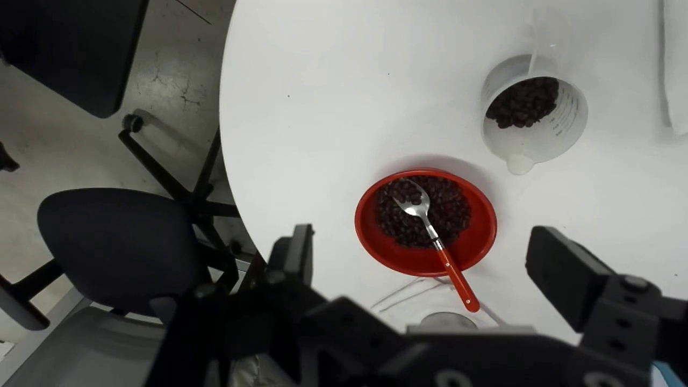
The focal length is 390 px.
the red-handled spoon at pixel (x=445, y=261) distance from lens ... 20 inches
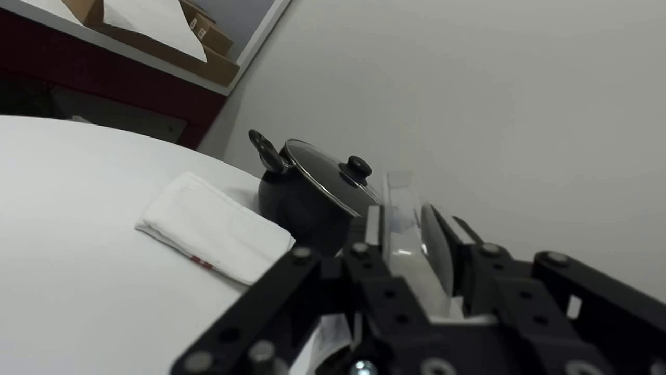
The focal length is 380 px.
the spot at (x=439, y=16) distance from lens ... 36 inches
